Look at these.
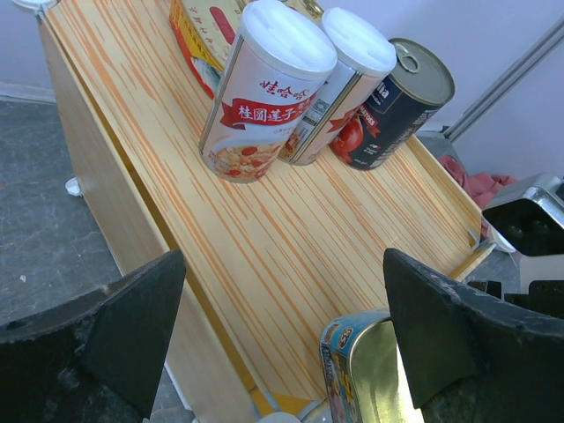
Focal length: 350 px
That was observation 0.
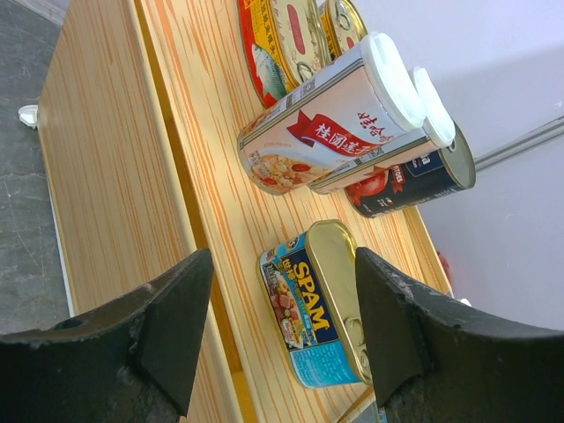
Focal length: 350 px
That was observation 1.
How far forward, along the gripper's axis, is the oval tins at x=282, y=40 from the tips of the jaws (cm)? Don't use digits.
twenty-one centimetres
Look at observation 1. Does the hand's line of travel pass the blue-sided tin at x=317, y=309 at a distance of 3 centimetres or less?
no
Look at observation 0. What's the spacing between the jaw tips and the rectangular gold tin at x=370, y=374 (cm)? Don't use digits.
six centimetres
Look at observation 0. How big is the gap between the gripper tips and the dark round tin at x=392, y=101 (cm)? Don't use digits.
twenty centimetres
